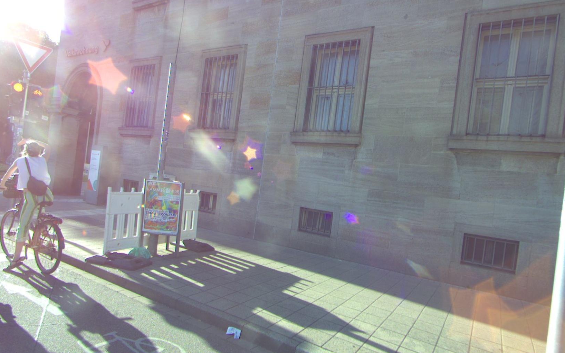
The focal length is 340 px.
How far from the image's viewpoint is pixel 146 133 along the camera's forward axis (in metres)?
10.7

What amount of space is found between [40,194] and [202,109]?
5.49 m

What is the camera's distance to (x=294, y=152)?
26.2 ft

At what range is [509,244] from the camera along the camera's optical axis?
18.6 ft

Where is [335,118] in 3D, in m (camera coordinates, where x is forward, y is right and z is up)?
(7.47, 1.16, 1.20)

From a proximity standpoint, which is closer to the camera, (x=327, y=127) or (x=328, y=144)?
(x=328, y=144)

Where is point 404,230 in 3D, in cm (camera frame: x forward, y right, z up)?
(653, 236, -101)

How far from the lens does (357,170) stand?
281 inches

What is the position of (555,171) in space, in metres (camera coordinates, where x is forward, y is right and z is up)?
(5.41, 4.35, 0.07)

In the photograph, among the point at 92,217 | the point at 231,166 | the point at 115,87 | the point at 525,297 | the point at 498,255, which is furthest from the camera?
the point at 115,87

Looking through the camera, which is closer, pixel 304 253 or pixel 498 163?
pixel 498 163

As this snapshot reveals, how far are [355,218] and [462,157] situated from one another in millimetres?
2268

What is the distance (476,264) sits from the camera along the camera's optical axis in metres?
5.89

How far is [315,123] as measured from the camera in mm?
8137

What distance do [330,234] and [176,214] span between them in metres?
3.36

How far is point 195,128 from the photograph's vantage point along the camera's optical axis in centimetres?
968

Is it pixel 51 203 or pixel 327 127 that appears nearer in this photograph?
pixel 51 203

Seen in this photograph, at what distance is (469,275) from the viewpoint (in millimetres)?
5876

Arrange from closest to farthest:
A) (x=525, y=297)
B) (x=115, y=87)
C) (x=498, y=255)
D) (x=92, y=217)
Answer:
(x=525, y=297)
(x=498, y=255)
(x=92, y=217)
(x=115, y=87)

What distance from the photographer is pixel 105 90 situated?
40.1 ft

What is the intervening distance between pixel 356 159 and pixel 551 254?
11.9 feet

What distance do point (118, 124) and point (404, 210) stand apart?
972 centimetres

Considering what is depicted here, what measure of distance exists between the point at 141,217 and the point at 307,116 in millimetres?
4229
